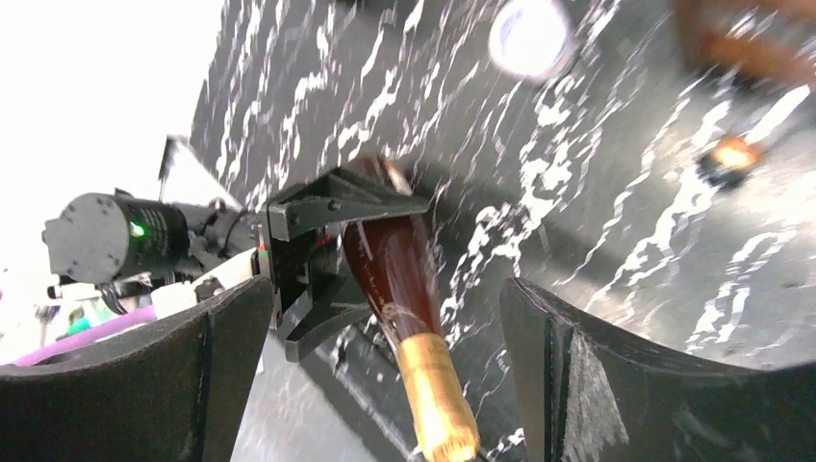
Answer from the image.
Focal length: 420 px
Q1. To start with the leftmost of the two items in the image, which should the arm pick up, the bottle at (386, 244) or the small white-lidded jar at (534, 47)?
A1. the bottle

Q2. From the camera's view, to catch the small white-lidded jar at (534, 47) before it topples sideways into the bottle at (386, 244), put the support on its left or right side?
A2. left

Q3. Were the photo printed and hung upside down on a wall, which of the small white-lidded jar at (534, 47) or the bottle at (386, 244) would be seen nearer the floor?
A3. the small white-lidded jar

